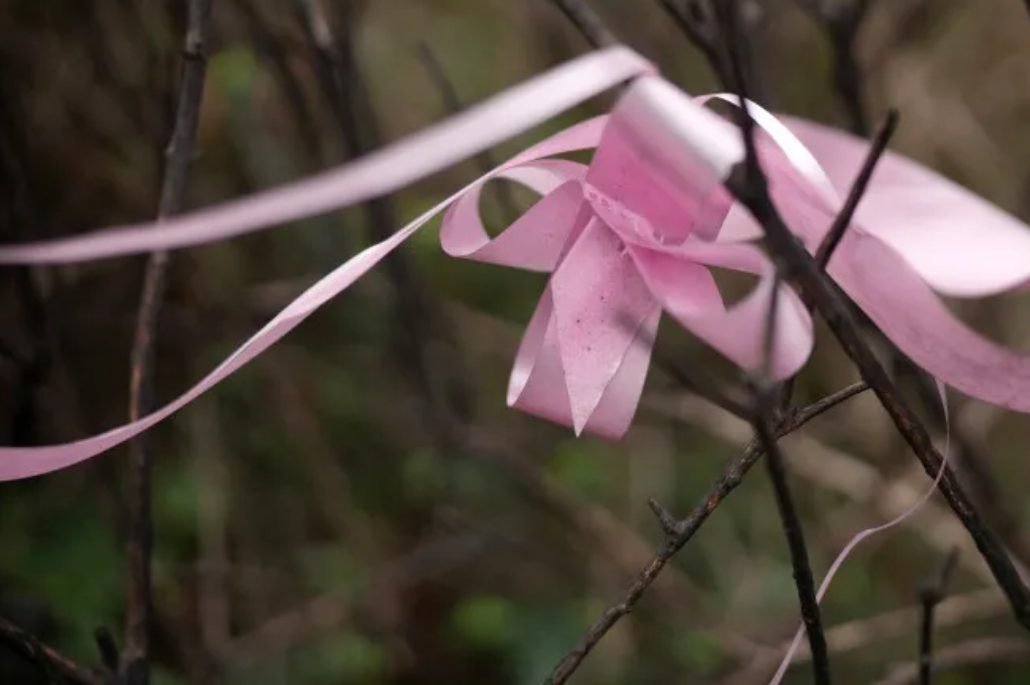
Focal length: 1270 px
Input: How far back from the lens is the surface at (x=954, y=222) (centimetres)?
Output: 40.6 cm
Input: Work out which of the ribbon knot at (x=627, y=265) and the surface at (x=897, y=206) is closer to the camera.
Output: the ribbon knot at (x=627, y=265)
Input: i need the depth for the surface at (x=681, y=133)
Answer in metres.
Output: 0.269 m
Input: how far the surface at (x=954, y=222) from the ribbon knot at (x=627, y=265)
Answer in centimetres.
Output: 13.0 cm
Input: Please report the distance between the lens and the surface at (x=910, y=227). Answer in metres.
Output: 0.401 m
